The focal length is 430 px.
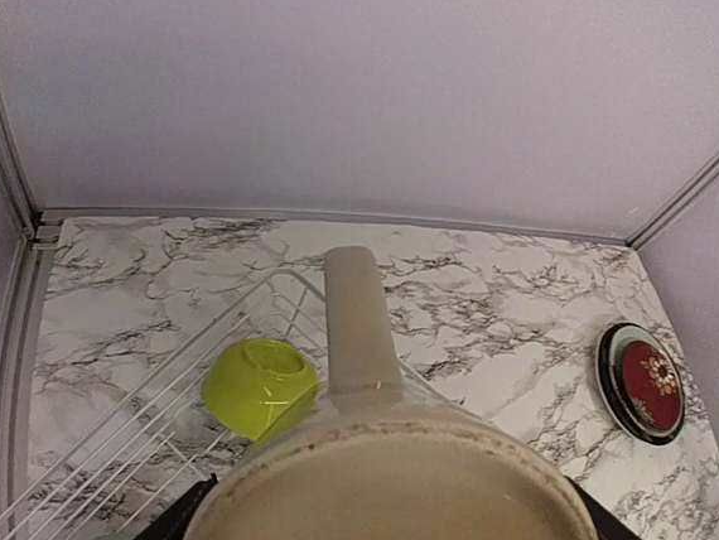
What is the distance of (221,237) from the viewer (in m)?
0.538

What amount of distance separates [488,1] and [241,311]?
44.9cm

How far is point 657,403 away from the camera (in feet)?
1.802

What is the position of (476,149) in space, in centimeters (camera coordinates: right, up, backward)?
(16.5, 17.2, -57.5)

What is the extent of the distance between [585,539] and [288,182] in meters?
0.552

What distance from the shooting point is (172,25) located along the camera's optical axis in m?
0.350

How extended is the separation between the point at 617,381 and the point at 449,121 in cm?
44.9

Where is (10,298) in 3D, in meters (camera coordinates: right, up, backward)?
(-0.433, -0.030, -0.406)

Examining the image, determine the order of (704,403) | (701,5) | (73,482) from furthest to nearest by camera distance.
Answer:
(704,403) > (701,5) > (73,482)

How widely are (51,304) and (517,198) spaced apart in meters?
0.709

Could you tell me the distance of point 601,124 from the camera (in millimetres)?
558

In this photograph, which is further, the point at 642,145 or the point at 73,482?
the point at 642,145

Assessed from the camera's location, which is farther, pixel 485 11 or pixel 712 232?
pixel 712 232

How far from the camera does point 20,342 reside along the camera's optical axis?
38.0cm

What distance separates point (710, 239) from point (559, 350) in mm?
483

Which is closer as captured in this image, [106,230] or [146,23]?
[146,23]

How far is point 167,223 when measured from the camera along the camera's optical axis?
525 millimetres

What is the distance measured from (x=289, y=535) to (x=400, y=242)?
0.572m

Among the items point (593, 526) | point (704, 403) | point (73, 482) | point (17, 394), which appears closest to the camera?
point (593, 526)

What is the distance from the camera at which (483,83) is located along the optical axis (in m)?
0.479

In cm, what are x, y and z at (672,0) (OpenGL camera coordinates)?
(39.6, 35.4, -36.8)

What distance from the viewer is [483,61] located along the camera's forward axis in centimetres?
45.1

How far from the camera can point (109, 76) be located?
37.4 cm
